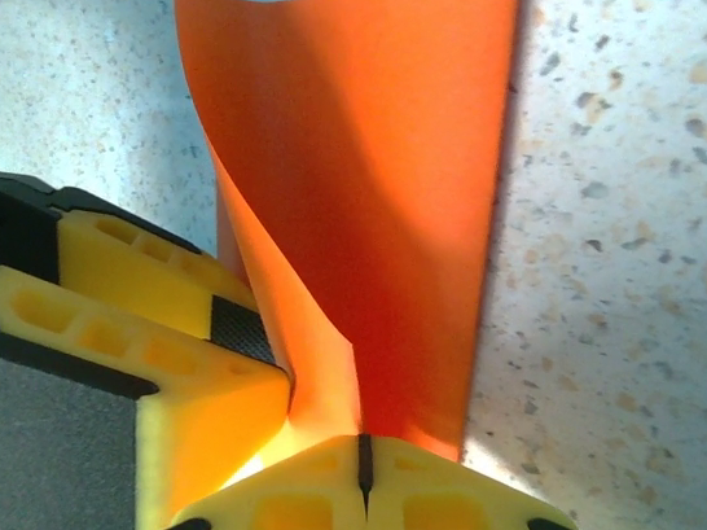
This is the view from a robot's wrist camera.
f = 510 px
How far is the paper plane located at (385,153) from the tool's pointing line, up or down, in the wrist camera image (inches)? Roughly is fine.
up 2 inches
